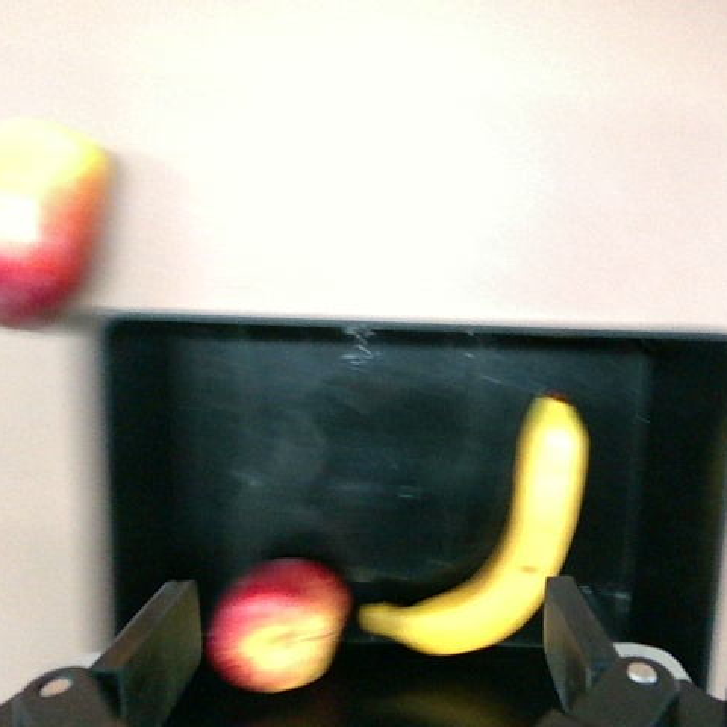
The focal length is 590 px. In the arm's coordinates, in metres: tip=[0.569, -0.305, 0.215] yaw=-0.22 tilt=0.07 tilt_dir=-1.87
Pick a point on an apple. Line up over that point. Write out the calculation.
Apple: at (280, 626)
Spot straight below the gripper: (398, 408)
Error right in the image: about -0.069 m
Error up in the image: about -0.111 m
Image right, in the arm's axes = (cos(yaw), sin(yaw)) = (cos(-0.22), sin(-0.22)) = (0.976, -0.218)
Image up, in the arm's axes = (-sin(yaw), cos(yaw)) = (0.218, 0.976)
Move = error right * image right + error up * image up = -0.069 * (0.976, -0.218) + (-0.111) * (0.218, 0.976) = (-0.092, -0.093) m
New position = tip + move = (0.569, -0.305) + (-0.092, -0.093) = (0.477, -0.398) m
Length of the move = sqrt((-0.092)^2 + (-0.093)^2) = 0.131 m
Already lined up (within 0.02 m)? 0.131 >= 0.02, so no
